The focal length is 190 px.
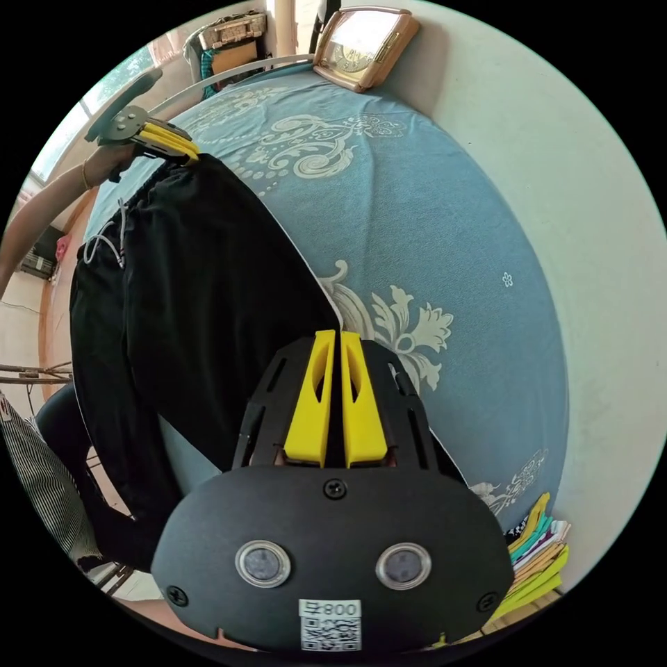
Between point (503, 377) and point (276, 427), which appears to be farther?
point (503, 377)

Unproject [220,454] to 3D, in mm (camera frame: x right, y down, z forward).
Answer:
(-131, 127, 174)

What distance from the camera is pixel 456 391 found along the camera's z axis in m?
0.19

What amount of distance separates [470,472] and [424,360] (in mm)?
179

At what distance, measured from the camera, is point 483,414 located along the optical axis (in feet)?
0.63

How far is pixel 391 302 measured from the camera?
19.6 centimetres

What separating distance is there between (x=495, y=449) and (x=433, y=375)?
0.16 meters

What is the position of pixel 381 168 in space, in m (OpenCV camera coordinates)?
(0.063, -0.240, 0.205)

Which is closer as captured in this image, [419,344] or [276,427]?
[276,427]

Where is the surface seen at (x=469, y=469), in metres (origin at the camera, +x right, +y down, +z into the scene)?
(0.177, 0.172, 0.189)

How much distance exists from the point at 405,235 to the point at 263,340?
19.4 cm

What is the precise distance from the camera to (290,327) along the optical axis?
0.18 metres

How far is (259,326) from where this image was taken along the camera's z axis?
17.7 cm

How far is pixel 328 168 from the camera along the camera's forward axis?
0.670 feet

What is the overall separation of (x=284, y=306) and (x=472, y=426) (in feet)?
0.85

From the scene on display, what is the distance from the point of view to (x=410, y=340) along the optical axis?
0.640 feet

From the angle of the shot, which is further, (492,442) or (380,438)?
(492,442)

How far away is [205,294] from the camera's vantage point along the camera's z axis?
181 millimetres

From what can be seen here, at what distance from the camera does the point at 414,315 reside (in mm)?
196

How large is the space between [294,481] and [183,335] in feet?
0.69

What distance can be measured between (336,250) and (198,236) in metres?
0.17
